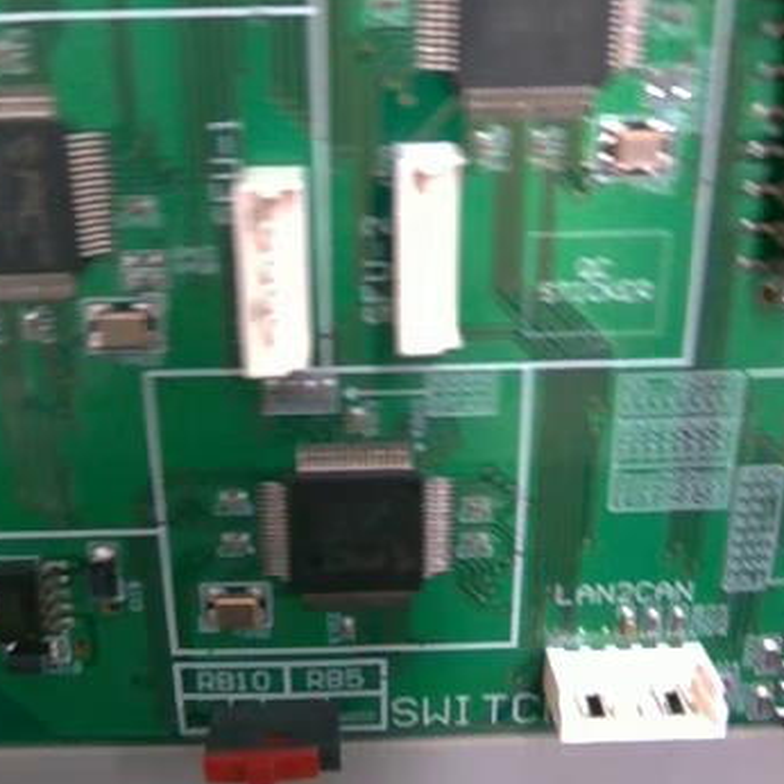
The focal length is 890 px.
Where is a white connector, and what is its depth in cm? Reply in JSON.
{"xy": [660, 689], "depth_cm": 6.7}
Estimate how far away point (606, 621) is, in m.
0.068
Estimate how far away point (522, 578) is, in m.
0.067
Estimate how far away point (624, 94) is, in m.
0.055
